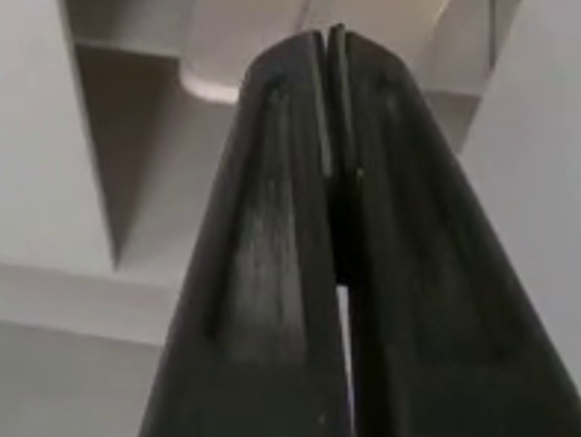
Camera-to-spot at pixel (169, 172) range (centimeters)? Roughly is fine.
The distance between the lens and the spot at pixel (169, 172) is 86 centimeters.
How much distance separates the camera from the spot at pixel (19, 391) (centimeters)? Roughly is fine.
Looking through the camera, the spot at pixel (19, 391) is about 99 centimeters away.
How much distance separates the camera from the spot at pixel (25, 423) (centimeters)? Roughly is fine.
The distance from the camera to the spot at pixel (25, 423) is 97 centimeters.
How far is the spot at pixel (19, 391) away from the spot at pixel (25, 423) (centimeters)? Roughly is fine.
Measured in 3D, the distance from the spot at pixel (19, 391) to the spot at pixel (25, 423) is 3 centimeters.
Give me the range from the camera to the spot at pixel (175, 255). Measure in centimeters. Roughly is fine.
From the lens, the spot at pixel (175, 255) is about 85 centimeters away.
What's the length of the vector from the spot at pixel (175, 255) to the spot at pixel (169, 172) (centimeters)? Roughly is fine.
The distance separating the spot at pixel (175, 255) and the spot at pixel (169, 172) is roughly 7 centimeters.
